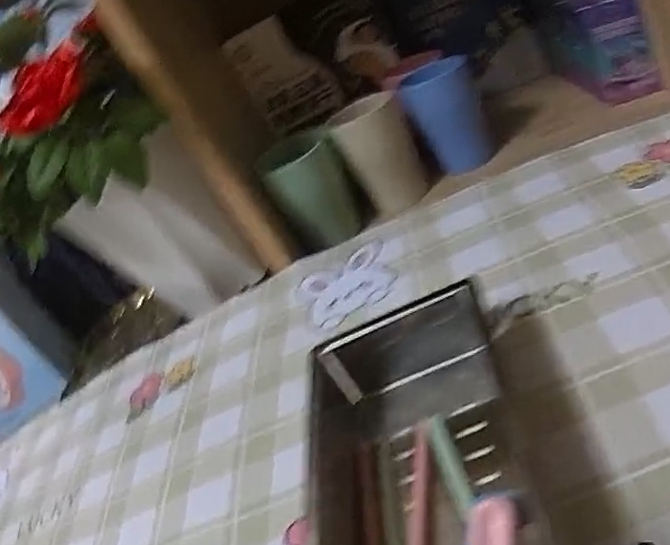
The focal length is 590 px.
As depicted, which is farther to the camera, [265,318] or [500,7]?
[500,7]

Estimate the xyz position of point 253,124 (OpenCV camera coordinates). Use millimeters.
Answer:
(-89, -159, 613)

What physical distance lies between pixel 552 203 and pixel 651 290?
0.438 feet

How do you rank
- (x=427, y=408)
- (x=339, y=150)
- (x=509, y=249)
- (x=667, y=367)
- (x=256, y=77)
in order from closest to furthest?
(x=667, y=367) < (x=427, y=408) < (x=509, y=249) < (x=339, y=150) < (x=256, y=77)

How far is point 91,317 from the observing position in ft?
2.626

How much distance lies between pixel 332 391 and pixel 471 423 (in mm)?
75

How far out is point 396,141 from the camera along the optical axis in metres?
0.540

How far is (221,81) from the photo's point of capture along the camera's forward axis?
0.578 meters

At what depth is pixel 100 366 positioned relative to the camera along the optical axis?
68.8 centimetres

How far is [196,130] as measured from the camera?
464 millimetres

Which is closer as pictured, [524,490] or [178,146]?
[524,490]

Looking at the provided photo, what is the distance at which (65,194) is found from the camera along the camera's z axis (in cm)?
48.3

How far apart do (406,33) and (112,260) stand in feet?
1.388

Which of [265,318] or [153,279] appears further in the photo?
[153,279]

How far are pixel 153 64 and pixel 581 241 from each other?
0.342m

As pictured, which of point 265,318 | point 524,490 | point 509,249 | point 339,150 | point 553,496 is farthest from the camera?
point 339,150

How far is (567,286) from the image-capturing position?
320 millimetres

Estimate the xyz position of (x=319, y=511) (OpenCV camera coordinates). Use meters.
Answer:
(-0.008, 0.095, 0.225)

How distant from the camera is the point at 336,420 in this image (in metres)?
0.288

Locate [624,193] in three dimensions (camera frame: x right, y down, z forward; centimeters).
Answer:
(19.4, -6.3, 37.0)

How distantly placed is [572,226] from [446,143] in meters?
0.216

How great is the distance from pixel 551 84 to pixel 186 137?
0.447m

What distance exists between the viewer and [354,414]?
31.2 centimetres
